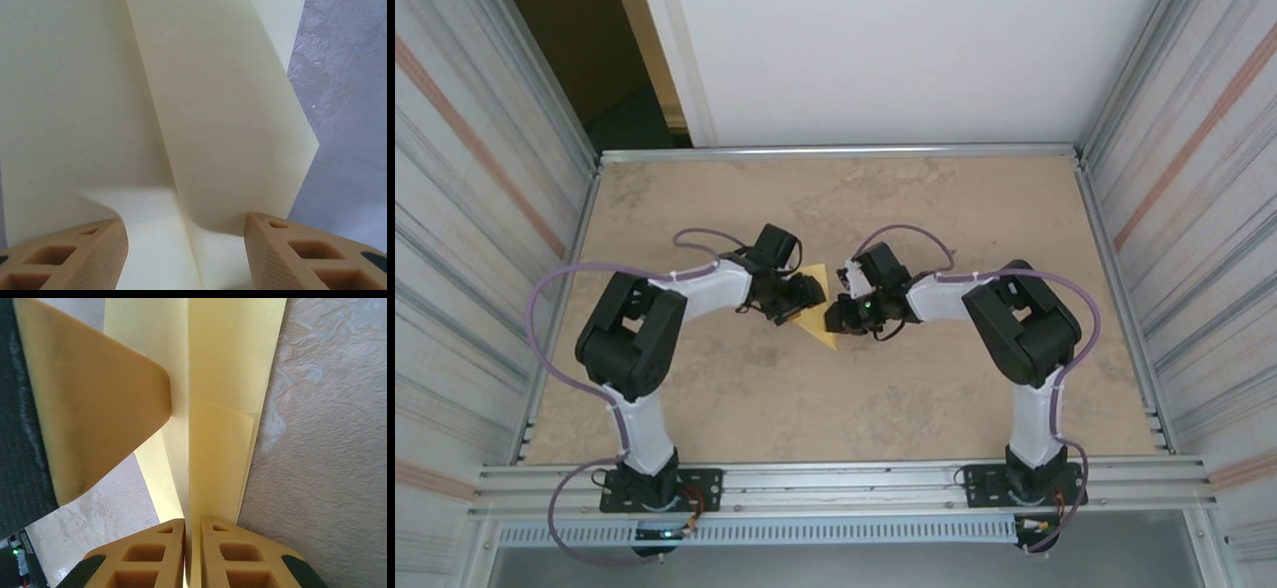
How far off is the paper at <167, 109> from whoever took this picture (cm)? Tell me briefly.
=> The camera is 7.4 centimetres from the paper at <167, 109>.
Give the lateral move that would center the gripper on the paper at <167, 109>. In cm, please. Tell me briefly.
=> Roughly 0.4 centimetres left for the paper at <167, 109>.
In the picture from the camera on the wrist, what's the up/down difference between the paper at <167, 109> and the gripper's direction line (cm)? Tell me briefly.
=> Shift 4.6 centimetres up to line up.
